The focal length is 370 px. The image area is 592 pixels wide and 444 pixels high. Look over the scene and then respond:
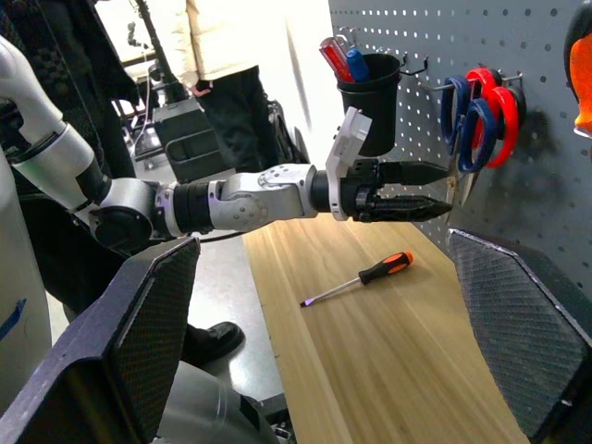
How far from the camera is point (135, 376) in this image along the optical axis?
2.53 inches

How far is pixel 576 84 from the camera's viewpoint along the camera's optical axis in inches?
7.98

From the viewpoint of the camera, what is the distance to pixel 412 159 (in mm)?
604

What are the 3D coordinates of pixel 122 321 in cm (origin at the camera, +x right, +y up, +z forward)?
(-2.9, -1.7, 6.3)

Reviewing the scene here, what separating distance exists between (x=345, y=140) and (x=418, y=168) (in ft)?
0.377

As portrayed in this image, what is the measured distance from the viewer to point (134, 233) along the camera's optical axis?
408mm

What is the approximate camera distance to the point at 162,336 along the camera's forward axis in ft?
0.244

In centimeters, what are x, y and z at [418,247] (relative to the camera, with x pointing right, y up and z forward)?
(20.1, -4.2, 57.7)

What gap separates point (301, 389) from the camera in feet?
1.371

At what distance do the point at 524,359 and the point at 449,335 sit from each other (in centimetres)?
40.2

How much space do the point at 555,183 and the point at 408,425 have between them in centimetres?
26.7

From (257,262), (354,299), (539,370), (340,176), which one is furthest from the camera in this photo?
(257,262)

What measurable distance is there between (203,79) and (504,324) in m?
1.505

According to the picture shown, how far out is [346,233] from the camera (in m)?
0.650

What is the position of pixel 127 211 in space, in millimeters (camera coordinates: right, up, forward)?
(-179, 11, 397)

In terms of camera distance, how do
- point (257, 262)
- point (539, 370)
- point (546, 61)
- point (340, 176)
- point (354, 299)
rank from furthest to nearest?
point (257, 262), point (354, 299), point (340, 176), point (546, 61), point (539, 370)

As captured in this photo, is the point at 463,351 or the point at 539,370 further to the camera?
the point at 463,351

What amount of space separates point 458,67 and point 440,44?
0.123ft

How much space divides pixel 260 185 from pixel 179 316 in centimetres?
34.3

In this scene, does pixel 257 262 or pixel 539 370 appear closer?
pixel 539 370

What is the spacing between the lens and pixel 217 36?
1361 millimetres

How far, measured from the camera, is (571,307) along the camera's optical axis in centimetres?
6.3

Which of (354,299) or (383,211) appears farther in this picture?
(354,299)
